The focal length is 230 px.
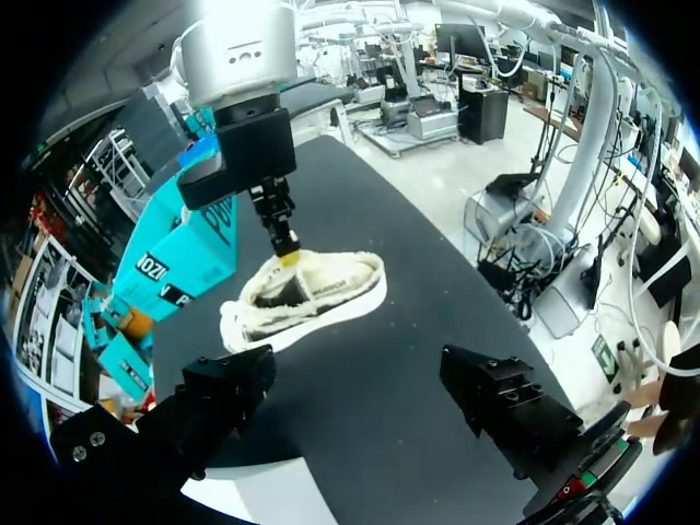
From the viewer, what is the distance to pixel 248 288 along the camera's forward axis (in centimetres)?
28.3

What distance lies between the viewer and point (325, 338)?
315 millimetres

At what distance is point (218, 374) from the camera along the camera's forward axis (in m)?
0.06

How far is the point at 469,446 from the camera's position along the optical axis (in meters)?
0.19

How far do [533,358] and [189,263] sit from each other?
578 mm

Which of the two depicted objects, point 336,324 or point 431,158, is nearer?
point 336,324

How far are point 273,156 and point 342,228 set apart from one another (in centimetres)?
25.5

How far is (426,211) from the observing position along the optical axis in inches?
54.03

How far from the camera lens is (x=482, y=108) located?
1412 millimetres

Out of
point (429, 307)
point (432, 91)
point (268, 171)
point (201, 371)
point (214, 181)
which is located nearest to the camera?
point (201, 371)

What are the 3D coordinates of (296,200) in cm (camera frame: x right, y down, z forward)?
(-13.8, -15.8, 50.2)

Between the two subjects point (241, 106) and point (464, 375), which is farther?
point (241, 106)

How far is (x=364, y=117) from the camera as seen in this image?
2386 millimetres

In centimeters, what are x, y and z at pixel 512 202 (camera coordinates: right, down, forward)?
(73.8, -31.7, 88.8)

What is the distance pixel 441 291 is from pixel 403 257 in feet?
0.27

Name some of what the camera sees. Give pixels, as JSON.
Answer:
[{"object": "shoe", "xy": [318, 296]}]

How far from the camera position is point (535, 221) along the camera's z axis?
1003 millimetres

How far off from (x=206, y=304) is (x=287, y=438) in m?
0.31
